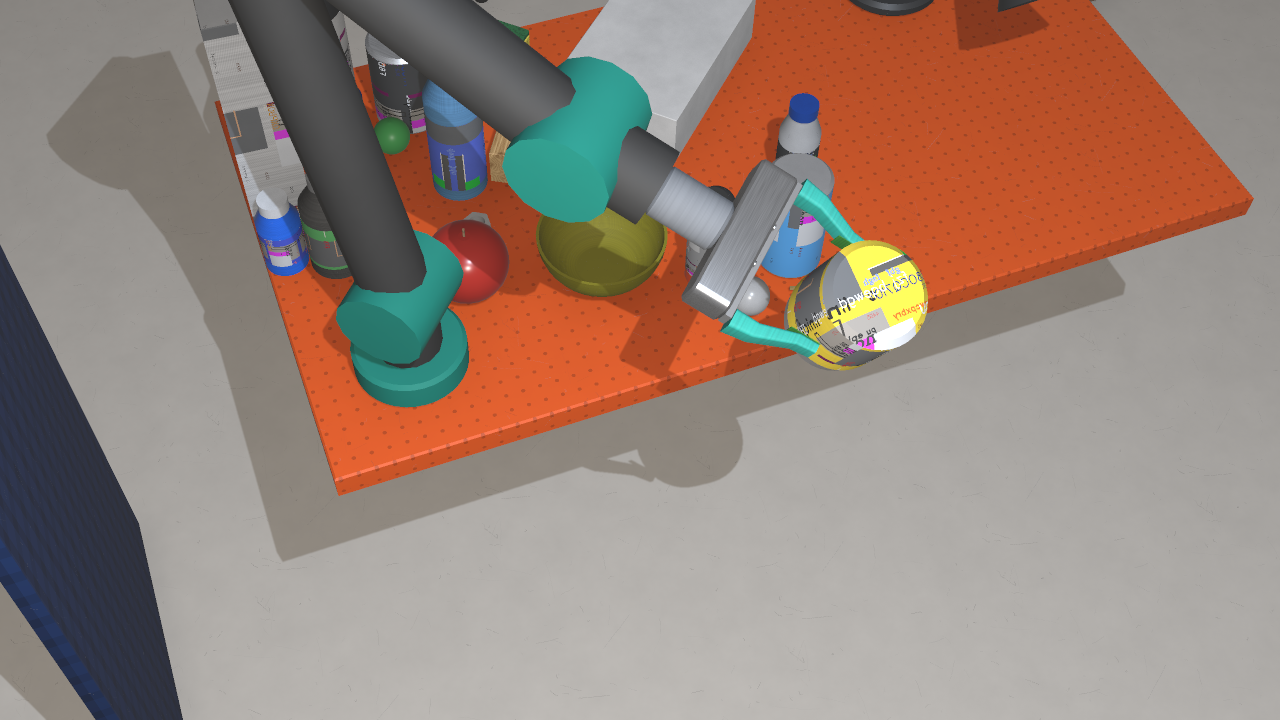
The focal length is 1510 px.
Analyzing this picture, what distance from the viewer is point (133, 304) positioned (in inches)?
98.22

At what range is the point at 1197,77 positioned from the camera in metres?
2.87

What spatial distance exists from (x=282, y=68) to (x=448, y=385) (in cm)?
39.2

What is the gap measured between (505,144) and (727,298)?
1.763 feet

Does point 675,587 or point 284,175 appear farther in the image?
point 675,587

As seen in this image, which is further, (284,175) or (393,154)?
(393,154)

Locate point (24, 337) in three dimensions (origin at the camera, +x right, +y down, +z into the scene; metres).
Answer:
(-0.696, -0.025, 1.703)

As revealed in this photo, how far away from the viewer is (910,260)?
1133 millimetres

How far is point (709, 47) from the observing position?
1643 millimetres

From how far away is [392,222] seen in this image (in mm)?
1285

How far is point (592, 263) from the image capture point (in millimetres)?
1541

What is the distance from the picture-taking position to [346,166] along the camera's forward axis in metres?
1.22

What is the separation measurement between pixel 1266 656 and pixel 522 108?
1.58 metres

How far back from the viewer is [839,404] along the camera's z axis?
2408mm

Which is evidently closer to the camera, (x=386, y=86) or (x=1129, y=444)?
(x=386, y=86)

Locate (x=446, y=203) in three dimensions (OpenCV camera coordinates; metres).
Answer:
(-0.204, -0.165, 1.590)

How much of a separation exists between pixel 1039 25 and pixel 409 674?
3.957 feet
